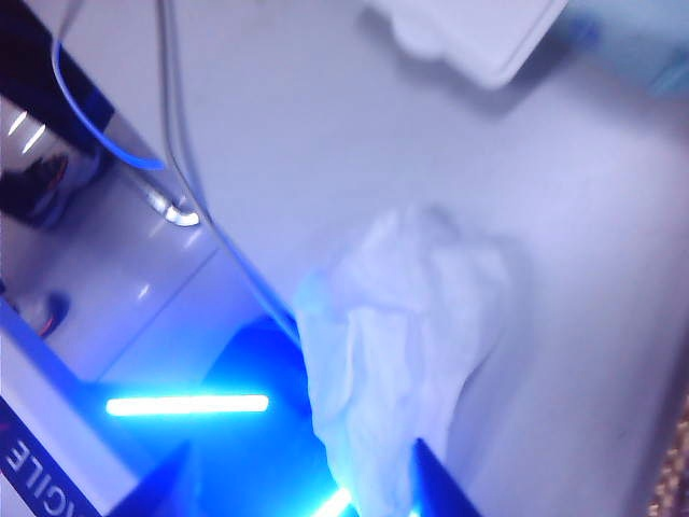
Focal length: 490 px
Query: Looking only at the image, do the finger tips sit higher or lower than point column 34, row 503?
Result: higher
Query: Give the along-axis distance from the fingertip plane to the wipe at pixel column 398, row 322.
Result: 0.086 m
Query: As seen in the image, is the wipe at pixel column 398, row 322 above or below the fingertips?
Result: above
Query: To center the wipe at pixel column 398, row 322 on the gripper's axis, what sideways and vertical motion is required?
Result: 0.026 m to the right, then 0.038 m down
